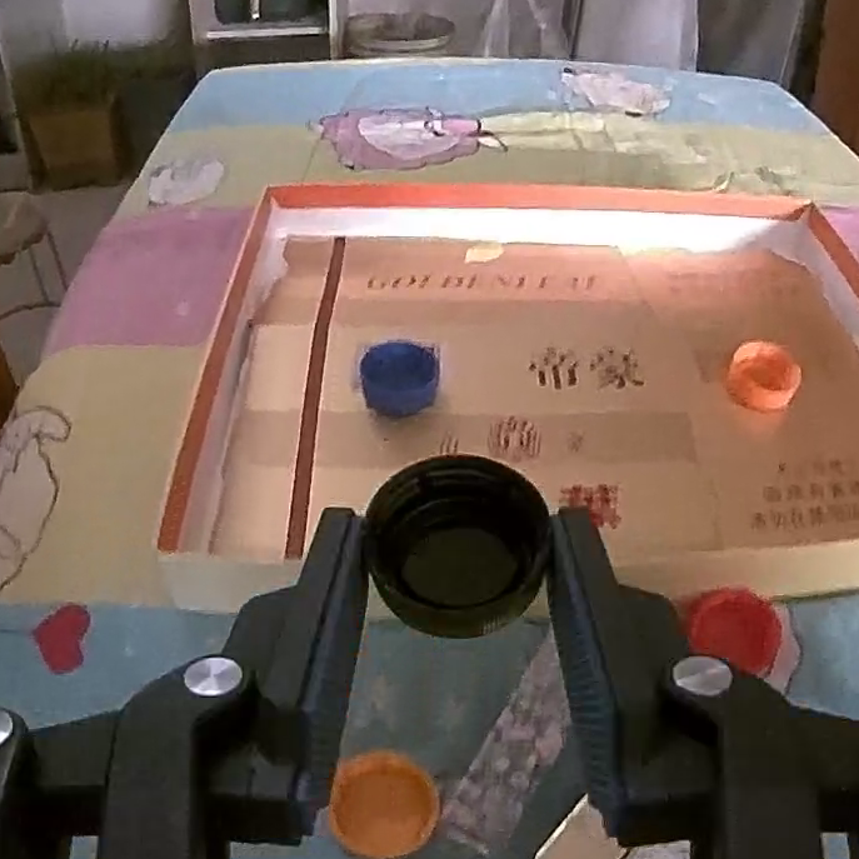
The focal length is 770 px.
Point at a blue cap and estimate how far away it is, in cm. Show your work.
Pixel: (398, 375)
Edges: (356, 380), (440, 380)
Apparent span = 440 − 356 = 84 px
Actual span ≈ 3.2 cm
Depth = focal length × actual span ÷ apparent span = 770 × 3.2 ÷ 84 = 29.3 cm
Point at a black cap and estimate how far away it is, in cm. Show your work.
Pixel: (460, 565)
Edges: (457, 455), (457, 638)
Apparent span = 638 − 455 = 183 px
Actual span ≈ 3.1 cm
Depth = focal length × actual span ÷ apparent span = 770 × 3.1 ÷ 183 = 13.0 cm
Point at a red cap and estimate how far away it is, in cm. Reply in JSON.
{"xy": [735, 628], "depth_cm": 21.8}
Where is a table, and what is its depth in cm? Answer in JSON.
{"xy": [120, 659], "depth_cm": 20.7}
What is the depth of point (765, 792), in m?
0.060
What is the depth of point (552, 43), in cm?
139.2
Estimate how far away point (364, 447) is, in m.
0.282
